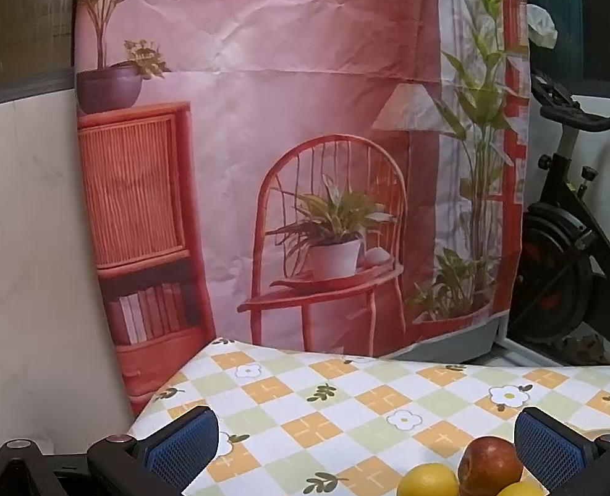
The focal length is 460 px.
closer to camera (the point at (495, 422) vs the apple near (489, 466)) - The apple near (489, 466)
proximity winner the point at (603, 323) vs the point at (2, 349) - The point at (2, 349)
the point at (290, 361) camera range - 61.4cm
